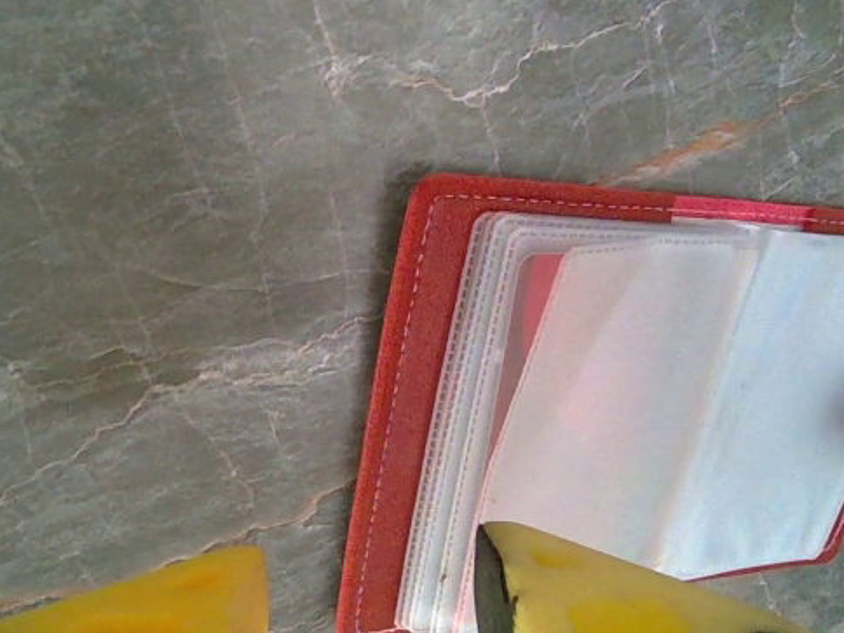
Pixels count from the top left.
[request] In the image from the wrist camera, what shift lines the gripper up on the red cover at 449,203?
(a) right: 1.3 cm, down: 3.6 cm (b) right: 1.3 cm, up: 3.6 cm
[reply] b
[request] What forward distance along the gripper's axis separates the fingertips from the red cover at 449,203?
(a) 20.5 cm (b) 4.5 cm (c) 9.6 cm (d) 2.1 cm
[reply] b
